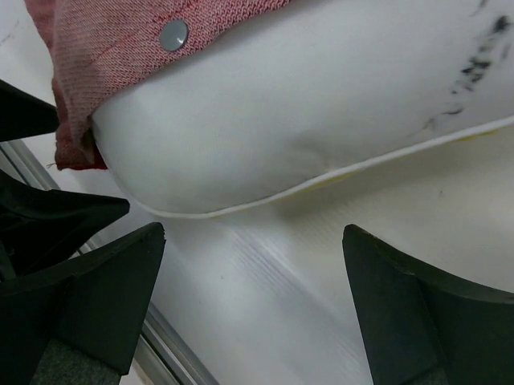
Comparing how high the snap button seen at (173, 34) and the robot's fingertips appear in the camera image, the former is higher.
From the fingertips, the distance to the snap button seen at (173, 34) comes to 9 cm.
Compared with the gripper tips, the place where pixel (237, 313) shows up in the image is lower.
